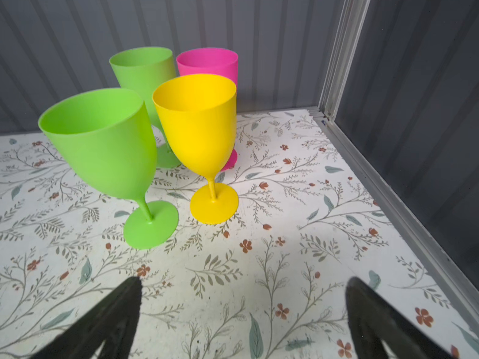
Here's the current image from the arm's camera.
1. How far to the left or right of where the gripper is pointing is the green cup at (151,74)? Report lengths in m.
0.118 meters left to line up with the green cup at (151,74).
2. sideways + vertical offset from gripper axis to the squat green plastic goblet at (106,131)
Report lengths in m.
In the gripper's own frame, pointing the fingers straight at the squat green plastic goblet at (106,131) calls for a shift of 0.106 meters left and 0.040 meters up.
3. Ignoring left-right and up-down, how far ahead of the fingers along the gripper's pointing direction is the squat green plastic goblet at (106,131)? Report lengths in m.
0.097 meters ahead.
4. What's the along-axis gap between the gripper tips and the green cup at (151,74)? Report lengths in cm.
Something like 23.5 centimeters.
